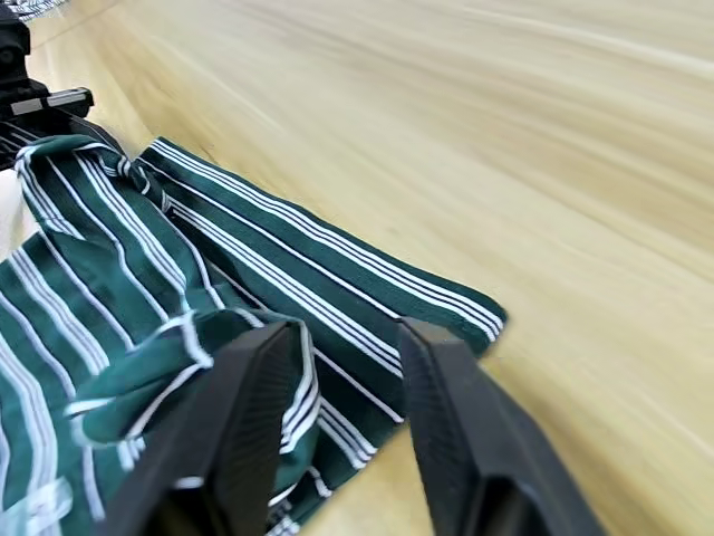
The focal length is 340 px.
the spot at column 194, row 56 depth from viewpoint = 39.0 cm
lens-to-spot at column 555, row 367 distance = 14.0 cm
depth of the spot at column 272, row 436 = 7.9 cm
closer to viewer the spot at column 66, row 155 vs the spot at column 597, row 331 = the spot at column 597, row 331
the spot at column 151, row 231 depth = 21.1 cm
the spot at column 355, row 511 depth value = 12.7 cm
